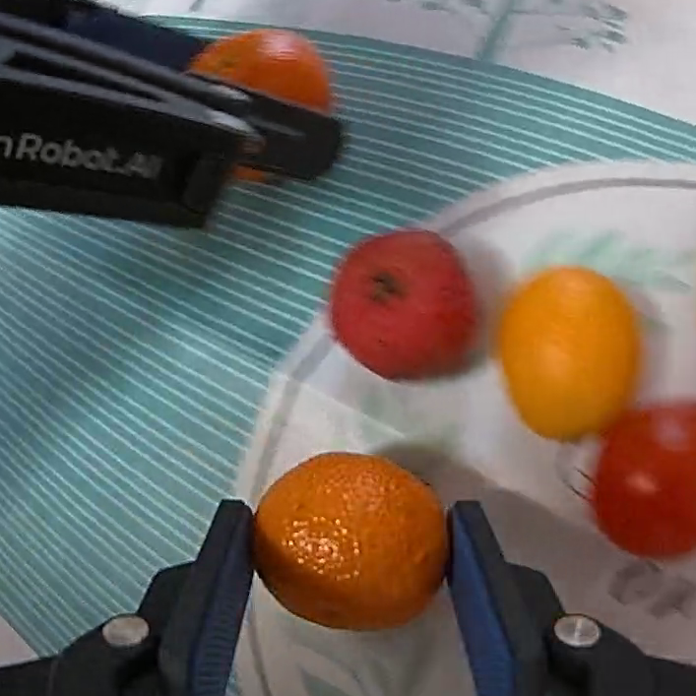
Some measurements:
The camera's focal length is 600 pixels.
Q: If your gaze crosses the photo side to side and lands on the red tomato at (676, 480) later than the red apple, which edge is it heading toward, right or left?
1) right 2) left
A: 1
Q: If the arm is centered on the yellow-orange fruit at (567, 349) and needs to be centered on the smaller orange at (351, 538), does it move left or right in the camera view?
1) right 2) left
A: 2
Q: Between the claim that the red tomato at (676, 480) is further left than the yellow-orange fruit at (567, 349) and the claim that the yellow-orange fruit at (567, 349) is further left than the red tomato at (676, 480), which is correct, the second claim or the first claim?
1) the first claim 2) the second claim
A: 2
Q: If you scatter-plot the objects' pixel coordinates on matplotlib's default y-up axes without inverting them, which of the yellow-orange fruit at (567, 349) or the smaller orange at (351, 538) is plotted lower?
1) the smaller orange 2) the yellow-orange fruit
A: 2
Q: Suppose the photo is turned upside down. Does the yellow-orange fruit at (567, 349) end up nearer the bottom than the smaller orange at (351, 538)?
1) yes 2) no
A: 1
